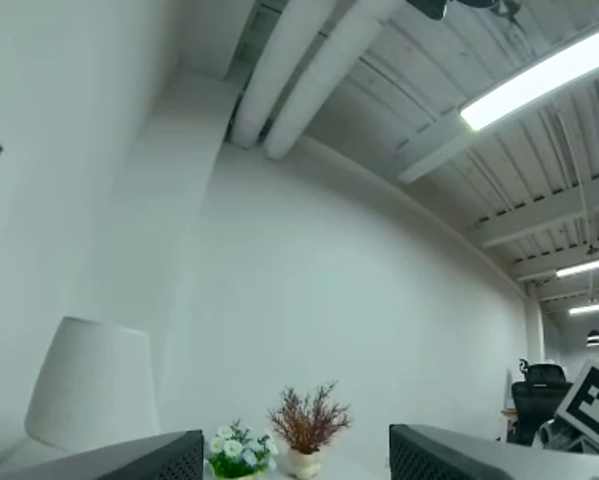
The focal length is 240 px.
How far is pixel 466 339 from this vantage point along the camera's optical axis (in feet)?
6.616

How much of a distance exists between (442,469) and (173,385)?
3.812 feet

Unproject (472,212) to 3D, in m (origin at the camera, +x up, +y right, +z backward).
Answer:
(0.432, 2.093, -2.650)

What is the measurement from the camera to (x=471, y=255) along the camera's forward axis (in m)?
2.586

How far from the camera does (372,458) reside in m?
1.114

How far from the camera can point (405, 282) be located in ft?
5.905

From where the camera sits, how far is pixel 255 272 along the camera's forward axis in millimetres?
1250

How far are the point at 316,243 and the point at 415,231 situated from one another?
3.657 ft

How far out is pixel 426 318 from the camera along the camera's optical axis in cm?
178.6

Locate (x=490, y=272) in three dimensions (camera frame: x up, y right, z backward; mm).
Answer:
(-306, 2585, -2778)

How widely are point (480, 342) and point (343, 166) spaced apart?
2371 mm

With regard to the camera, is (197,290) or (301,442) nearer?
(301,442)

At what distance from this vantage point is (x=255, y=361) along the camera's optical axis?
3.494 feet

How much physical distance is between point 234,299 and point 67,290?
727mm

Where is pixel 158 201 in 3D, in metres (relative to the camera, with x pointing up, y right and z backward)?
(0.187, -0.590, -0.945)

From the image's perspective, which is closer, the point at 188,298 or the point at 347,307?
the point at 188,298

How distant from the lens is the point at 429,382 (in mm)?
1576

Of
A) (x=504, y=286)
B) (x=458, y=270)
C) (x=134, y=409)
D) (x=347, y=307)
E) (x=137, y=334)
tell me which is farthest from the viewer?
(x=504, y=286)

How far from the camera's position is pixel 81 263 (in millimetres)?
687

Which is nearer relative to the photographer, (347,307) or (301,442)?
(301,442)

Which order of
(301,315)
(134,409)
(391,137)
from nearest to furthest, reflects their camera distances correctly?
(134,409) < (301,315) < (391,137)

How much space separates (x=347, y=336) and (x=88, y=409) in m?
1.374

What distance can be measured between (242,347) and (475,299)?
8.650 feet
